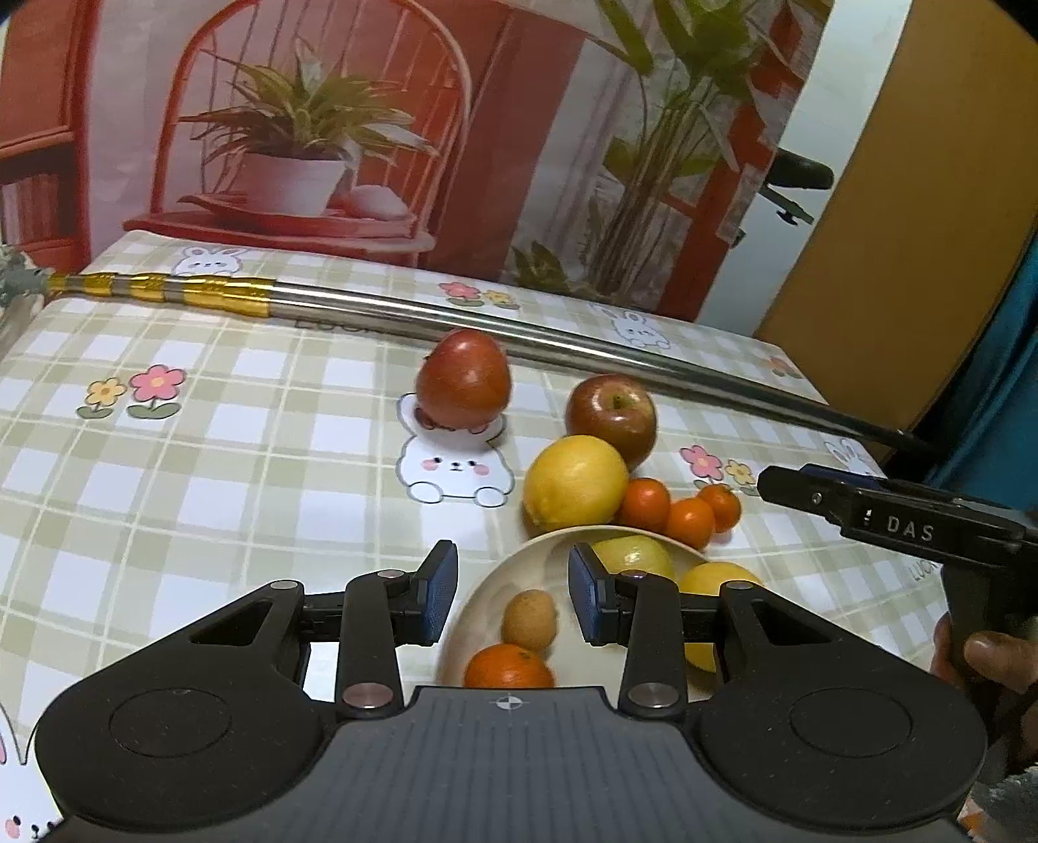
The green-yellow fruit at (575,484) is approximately 5.6 centimetres in width.
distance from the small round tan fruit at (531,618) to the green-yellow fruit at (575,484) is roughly 7.6 centimetres
